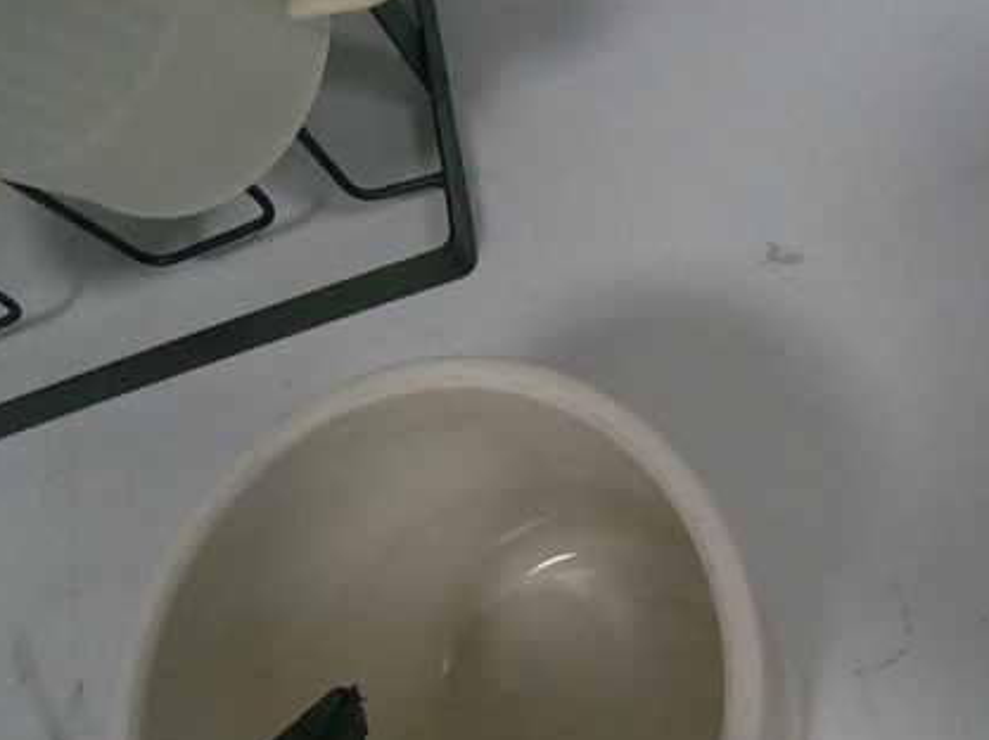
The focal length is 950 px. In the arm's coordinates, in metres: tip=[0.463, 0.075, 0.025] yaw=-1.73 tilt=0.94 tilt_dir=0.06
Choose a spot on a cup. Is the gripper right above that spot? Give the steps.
Cup: pixel (461, 539)
Where the gripper would land: (741, 718)
Error right in the picture ≈ -0.073 m
Error up in the picture ≈ 0.049 m
Picture right, in the arm's axes = (cos(yaw), sin(yaw)) = (cos(-1.73), sin(-1.73)) = (-0.159, -0.987)
Picture up, in the arm's axes = (-sin(yaw), cos(yaw)) = (0.987, -0.159)
Move = error right × picture right + error up × picture up = -0.073 × (-0.159, -0.987) + 0.049 × (0.987, -0.159) = (0.060, 0.064) m
New position = tip + move = (0.463, 0.075) + (0.060, 0.064) = (0.523, 0.139) m
Length of the move = √(0.060² + 0.064²) = 0.088 m
Lined up (within 0.02 m)? 0.088 ≥ 0.02, so no
